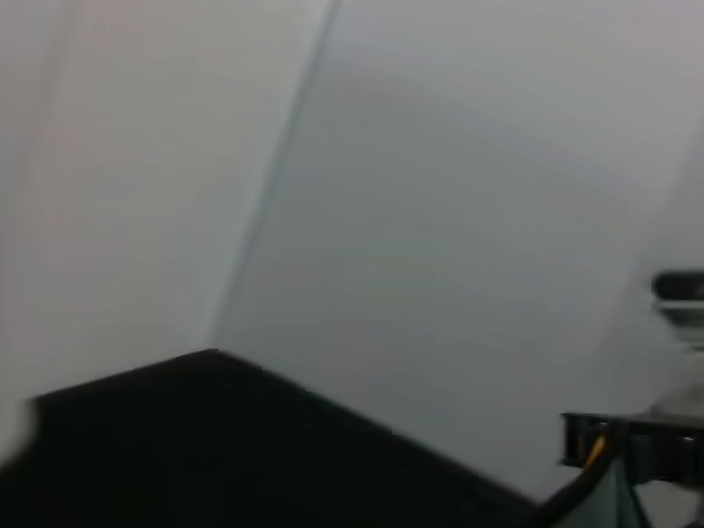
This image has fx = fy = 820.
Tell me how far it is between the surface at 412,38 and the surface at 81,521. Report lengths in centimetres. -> about 56.6 cm
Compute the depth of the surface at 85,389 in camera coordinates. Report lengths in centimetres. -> about 70.8 cm
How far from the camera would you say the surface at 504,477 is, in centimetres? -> about 86.3 cm
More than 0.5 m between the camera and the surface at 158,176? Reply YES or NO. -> YES
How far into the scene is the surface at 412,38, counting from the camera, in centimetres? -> about 85.3 cm
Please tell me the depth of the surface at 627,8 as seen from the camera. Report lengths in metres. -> about 0.816 m
